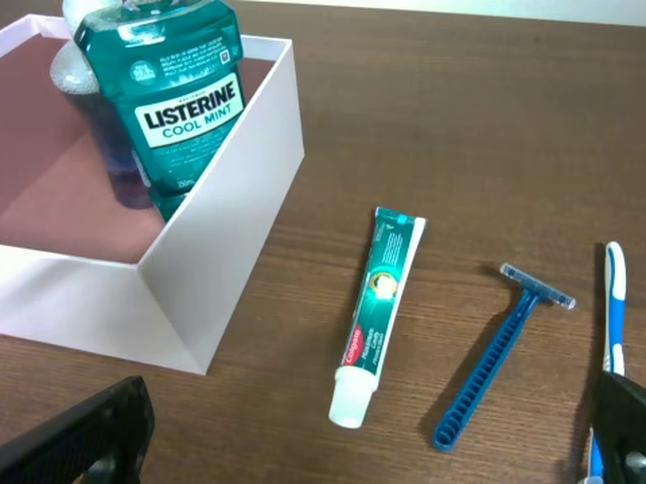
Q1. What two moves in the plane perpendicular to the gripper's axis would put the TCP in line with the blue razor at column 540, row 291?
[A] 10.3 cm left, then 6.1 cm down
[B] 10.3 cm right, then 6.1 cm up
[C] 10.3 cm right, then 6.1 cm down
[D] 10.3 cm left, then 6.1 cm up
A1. C

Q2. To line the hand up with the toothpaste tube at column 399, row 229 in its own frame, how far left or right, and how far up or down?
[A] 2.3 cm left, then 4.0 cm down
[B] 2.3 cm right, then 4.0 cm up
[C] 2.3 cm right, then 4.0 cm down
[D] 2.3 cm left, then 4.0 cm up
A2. C

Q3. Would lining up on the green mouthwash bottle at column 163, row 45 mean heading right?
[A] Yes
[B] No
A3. B

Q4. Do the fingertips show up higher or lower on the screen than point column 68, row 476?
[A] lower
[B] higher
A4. B

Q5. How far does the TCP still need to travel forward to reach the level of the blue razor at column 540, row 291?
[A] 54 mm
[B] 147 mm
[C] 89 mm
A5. B

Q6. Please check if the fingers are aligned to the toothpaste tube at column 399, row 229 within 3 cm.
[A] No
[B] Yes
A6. A

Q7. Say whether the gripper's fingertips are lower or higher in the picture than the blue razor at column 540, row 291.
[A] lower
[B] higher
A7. A

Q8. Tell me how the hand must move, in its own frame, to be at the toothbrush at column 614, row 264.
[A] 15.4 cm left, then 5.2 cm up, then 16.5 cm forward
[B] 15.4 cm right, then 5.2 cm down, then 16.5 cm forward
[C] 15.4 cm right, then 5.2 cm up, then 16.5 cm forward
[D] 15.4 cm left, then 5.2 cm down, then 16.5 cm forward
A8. B

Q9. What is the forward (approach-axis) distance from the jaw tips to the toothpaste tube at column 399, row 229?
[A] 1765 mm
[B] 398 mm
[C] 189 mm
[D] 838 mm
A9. C

